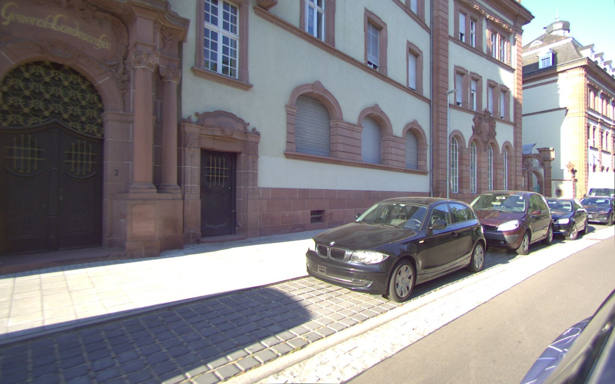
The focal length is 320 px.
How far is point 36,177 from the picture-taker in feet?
20.4

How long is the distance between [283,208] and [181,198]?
11.2 feet

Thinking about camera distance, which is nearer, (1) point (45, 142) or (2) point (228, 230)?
(1) point (45, 142)

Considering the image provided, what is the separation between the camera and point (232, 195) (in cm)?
937

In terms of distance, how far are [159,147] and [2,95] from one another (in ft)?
9.28

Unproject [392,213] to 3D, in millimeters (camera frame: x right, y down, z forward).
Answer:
(1885, 506, 6745)

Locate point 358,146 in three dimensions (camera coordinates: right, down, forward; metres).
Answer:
(2.30, -1.72, 13.35)

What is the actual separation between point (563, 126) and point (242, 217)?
40.6 metres

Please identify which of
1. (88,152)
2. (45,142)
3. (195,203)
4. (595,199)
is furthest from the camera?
(595,199)

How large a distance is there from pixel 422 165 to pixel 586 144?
90.8 ft

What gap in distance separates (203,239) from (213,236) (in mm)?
594

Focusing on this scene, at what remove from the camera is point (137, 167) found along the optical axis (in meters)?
6.56

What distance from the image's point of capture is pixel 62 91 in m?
6.50

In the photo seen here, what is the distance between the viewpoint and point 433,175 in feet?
61.1

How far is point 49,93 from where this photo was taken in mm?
6406

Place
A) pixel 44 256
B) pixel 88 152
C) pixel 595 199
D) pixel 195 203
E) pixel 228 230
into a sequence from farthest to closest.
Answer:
pixel 595 199
pixel 228 230
pixel 195 203
pixel 88 152
pixel 44 256

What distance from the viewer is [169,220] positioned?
7176 millimetres

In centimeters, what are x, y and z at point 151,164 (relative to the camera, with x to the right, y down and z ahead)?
(-321, -48, 671)

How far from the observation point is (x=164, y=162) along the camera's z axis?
732 cm

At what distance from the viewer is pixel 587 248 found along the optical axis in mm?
8657

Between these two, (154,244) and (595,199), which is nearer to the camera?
(154,244)

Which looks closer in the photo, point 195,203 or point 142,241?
point 142,241

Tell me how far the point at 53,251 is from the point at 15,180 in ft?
4.78
